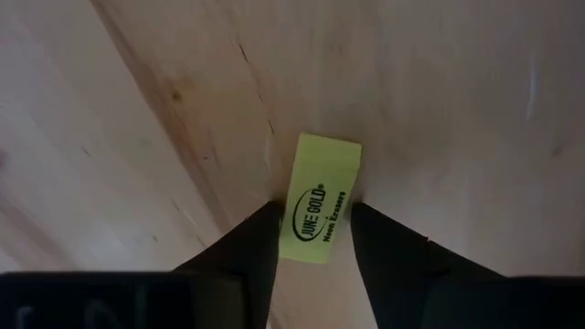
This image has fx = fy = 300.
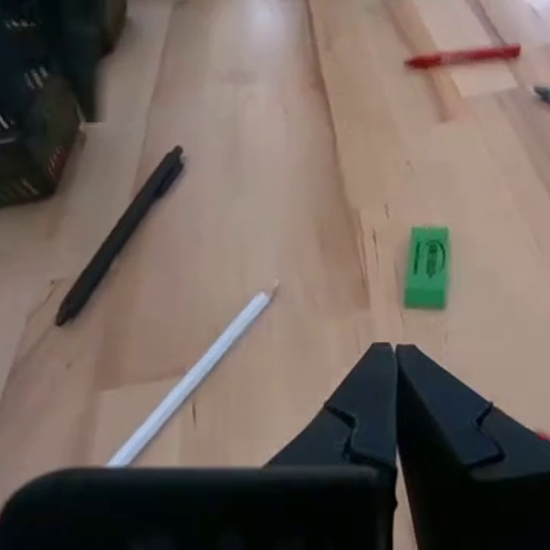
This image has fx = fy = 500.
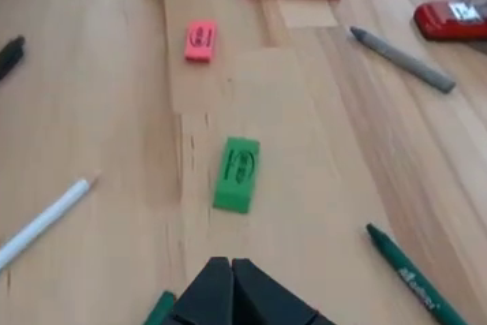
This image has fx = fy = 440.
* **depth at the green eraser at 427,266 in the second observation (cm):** 25.1
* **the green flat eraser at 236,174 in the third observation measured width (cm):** 2.0
